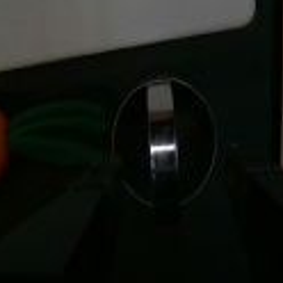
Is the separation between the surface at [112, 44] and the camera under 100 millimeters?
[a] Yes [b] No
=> [b] No
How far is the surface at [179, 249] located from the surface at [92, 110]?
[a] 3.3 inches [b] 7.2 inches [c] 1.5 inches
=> [a] 3.3 inches
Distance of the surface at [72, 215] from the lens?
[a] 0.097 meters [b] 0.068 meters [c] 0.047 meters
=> [a] 0.097 meters
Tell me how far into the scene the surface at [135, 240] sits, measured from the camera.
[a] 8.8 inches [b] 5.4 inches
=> [a] 8.8 inches
